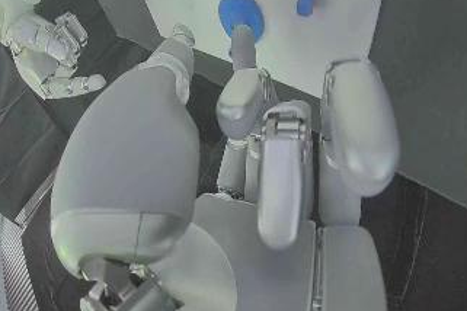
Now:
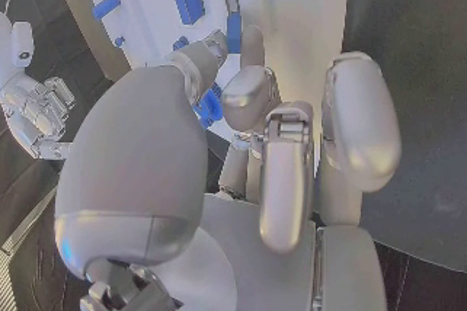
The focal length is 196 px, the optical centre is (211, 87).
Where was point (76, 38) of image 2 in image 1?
[86, 2]
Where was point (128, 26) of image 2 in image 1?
out of view
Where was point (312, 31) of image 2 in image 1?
out of view
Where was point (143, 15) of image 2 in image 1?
out of view
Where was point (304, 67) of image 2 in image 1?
out of view
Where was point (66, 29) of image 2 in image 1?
out of view
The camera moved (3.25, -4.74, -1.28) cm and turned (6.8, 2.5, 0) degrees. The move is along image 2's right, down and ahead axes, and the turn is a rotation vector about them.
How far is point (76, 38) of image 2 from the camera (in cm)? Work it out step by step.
Match in image 1: (86, 2)
Lens distortion: too large to triangulate
Depth by eye ≈ 97.7 cm
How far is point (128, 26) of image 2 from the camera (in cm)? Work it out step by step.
Match in image 1: out of view, so can't triangulate
Depth by eye ≈ 26.5 cm
